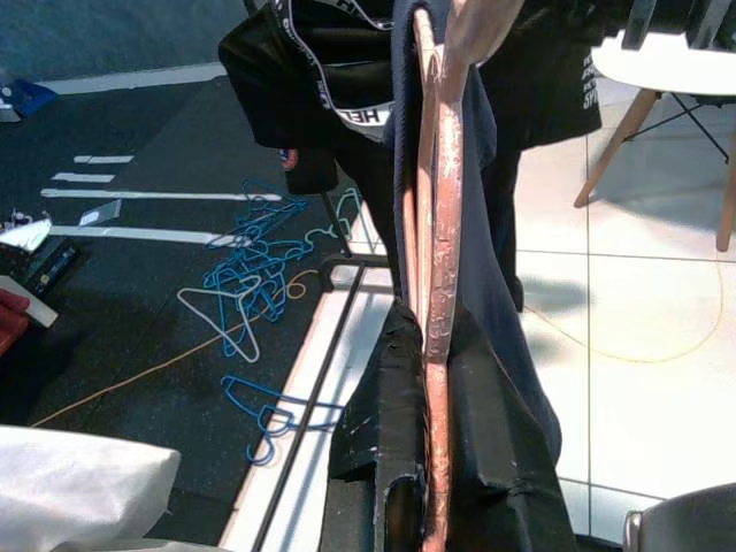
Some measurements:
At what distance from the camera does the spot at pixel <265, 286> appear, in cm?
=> Roughly 123.3 cm.
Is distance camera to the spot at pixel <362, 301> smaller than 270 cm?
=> Yes.
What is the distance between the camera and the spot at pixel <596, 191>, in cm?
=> 131.4 cm or so.
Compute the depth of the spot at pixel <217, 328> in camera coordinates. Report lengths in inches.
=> Roughly 45.6 in.
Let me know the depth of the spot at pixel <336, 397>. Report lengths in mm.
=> Maybe 1008 mm.
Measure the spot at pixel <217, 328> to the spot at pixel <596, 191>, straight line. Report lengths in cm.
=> Just about 110.2 cm.
